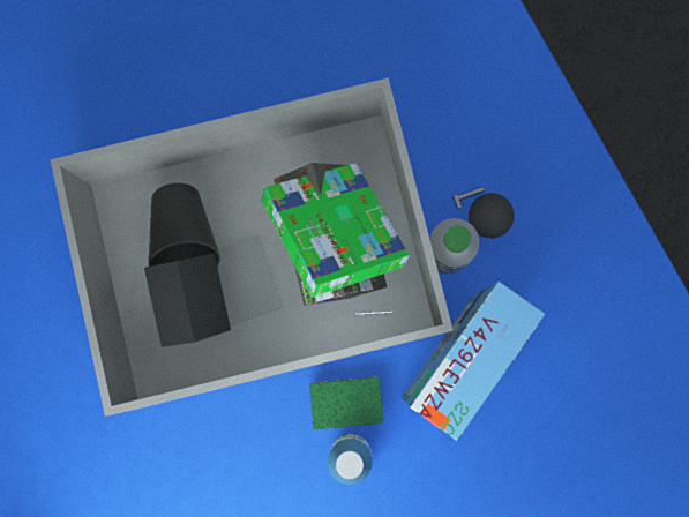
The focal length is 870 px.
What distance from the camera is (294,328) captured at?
43.18 inches

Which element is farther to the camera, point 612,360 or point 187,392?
point 612,360

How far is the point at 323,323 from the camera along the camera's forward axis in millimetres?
1097

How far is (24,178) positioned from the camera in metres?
1.129

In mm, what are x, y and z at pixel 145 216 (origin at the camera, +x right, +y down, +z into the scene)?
(-253, -54, 1117)

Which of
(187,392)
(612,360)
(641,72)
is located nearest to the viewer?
(187,392)

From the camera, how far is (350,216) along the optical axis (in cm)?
99.9

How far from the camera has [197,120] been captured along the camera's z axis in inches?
44.60

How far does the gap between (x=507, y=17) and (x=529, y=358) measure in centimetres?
44.2

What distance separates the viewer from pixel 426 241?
988 millimetres

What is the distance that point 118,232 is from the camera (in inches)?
43.93

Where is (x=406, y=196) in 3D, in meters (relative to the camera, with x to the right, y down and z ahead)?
(0.074, -0.073, 1.039)

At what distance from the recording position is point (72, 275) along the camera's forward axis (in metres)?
1.114

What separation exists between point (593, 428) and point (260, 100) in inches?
23.33

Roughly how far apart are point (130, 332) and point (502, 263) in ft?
1.565

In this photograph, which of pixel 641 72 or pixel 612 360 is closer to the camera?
pixel 612 360

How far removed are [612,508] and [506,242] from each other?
1.156ft
